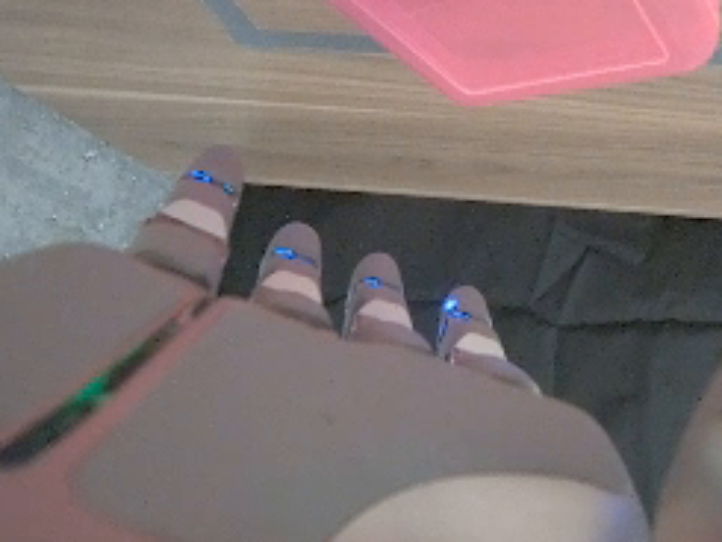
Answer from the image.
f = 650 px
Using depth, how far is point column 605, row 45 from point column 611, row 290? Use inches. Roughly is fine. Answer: 17 inches.
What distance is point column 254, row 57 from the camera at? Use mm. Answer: 407 millimeters.
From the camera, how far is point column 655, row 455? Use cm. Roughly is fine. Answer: 58 centimeters.
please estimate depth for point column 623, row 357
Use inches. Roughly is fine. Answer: 24 inches.
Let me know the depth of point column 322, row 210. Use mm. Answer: 717 millimeters.
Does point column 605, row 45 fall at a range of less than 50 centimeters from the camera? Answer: Yes.
